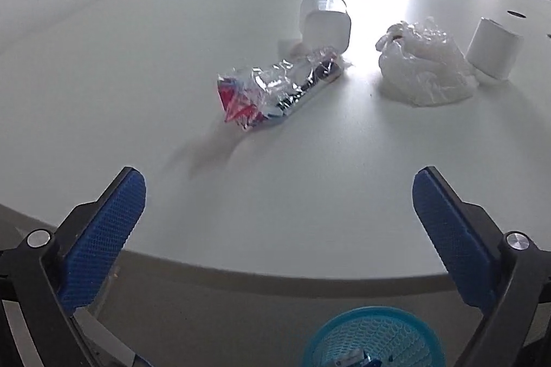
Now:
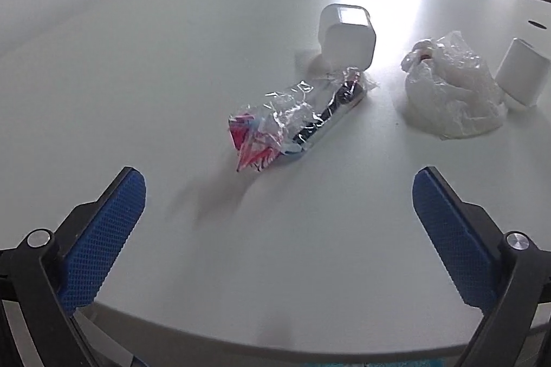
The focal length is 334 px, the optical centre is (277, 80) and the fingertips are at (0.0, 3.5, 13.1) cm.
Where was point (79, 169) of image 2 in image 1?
[82, 154]
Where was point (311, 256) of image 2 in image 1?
[294, 200]
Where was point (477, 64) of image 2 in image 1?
[443, 39]
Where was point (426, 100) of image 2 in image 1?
[397, 73]
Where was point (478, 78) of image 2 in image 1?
[446, 52]
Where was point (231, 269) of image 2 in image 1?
[222, 211]
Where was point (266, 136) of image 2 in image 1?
[250, 95]
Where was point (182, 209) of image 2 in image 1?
[178, 163]
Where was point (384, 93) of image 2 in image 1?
[360, 71]
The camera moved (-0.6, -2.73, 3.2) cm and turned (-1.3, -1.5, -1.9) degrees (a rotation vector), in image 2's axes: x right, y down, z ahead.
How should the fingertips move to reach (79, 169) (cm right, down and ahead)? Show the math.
Same point in image 1: (82, 154)
Lens distortion: too large to triangulate
Depth ≈ 20.5 cm
Right of the camera ≈ -14.3 cm
Down from the camera ≈ 6.4 cm
From the fingertips = (right, down, depth) − fingertips = (-14.3, 6.4, 20.5) − (0.0, 3.5, 13.1) = (-14.3, 2.9, 7.4) cm
Between the fingers? no
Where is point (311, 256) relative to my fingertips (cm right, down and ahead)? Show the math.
Same point in image 1: (294, 200)
Lens distortion: too large to triangulate
Depth ≈ 16.0 cm
Right of the camera ≈ 1.8 cm
Down from the camera ≈ 9.4 cm
From the fingertips = (right, down, depth) − fingertips = (1.8, 9.4, 16.0) − (0.0, 3.5, 13.1) = (1.8, 5.9, 2.9) cm
Between the fingers? no
